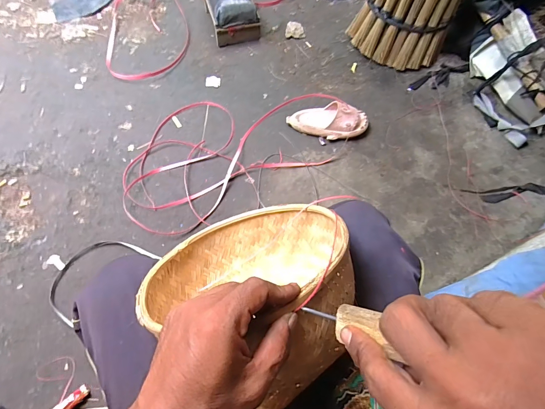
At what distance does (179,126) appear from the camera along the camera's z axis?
1.049m

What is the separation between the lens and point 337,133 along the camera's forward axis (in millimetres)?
1035

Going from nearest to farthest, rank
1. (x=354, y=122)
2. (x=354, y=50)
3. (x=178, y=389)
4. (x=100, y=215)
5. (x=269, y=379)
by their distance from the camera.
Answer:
(x=178, y=389) → (x=269, y=379) → (x=100, y=215) → (x=354, y=122) → (x=354, y=50)

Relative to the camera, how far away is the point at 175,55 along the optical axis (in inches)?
46.47

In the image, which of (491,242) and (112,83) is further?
(112,83)

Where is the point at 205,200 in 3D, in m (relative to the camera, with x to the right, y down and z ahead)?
(-0.204, -0.011, 0.948)

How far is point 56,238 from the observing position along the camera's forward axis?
0.891m

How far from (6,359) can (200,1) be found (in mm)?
1335

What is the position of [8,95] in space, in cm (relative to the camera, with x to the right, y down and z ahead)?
(-90.5, -37.2, 106.5)

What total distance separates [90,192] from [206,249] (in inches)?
25.78

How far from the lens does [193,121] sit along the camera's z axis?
1.062m

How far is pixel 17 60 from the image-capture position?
1143 mm

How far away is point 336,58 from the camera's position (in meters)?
1.208

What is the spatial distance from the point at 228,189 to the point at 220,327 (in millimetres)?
774

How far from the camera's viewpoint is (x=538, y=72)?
926mm

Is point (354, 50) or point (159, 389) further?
point (354, 50)

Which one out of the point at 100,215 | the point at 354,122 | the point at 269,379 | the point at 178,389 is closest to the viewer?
the point at 178,389

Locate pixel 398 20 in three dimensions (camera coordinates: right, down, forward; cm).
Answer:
(41.8, -60.8, 103.4)

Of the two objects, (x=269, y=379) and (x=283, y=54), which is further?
(x=283, y=54)

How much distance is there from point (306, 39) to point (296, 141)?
1.584 ft

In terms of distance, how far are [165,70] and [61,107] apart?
1.232 feet

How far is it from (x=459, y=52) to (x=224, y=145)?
878 mm

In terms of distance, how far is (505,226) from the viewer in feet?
3.064
